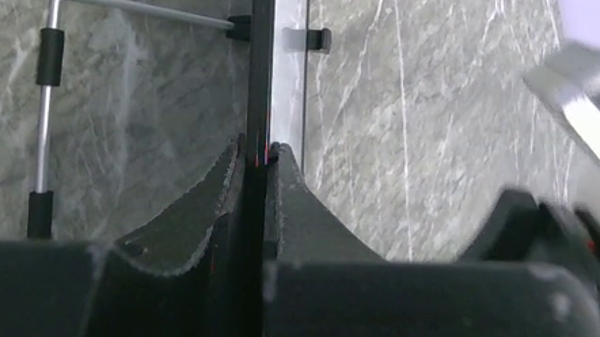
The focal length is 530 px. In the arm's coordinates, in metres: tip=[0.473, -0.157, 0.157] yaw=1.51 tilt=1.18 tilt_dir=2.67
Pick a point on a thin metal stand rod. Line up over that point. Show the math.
Thin metal stand rod: pixel (44, 133)
Where the gripper would land: (63, 153)
Error right in the picture: about -0.010 m
Error up in the picture: about 0.008 m
Picture right, in the arm's axes = (cos(yaw), sin(yaw)) = (cos(1.51), sin(1.51)) = (0.061, 0.998)
Picture up, in the arm's axes = (-sin(yaw), cos(yaw)) = (-0.998, 0.061)
Move = error right * picture right + error up * picture up = -0.010 * (0.061, 0.998) + 0.008 * (-0.998, 0.061) = (-0.009, -0.009) m
Target = tip + move = (0.473, -0.157) + (-0.009, -0.009) = (0.464, -0.166) m
Distance to move = sqrt((-0.009)^2 + (-0.009)^2) = 0.013 m
Lined up already (within 0.02 m)? 0.013 < 0.02, so yes
